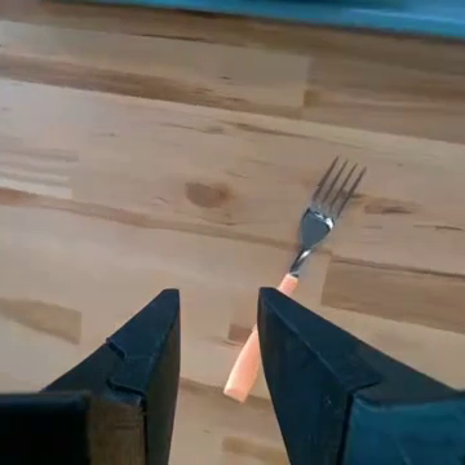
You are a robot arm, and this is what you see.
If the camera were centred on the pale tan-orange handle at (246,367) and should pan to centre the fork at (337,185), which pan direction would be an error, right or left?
left

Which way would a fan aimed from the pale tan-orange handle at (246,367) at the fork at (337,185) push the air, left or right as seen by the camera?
right

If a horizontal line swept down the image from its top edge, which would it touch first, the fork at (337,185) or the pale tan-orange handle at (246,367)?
the fork

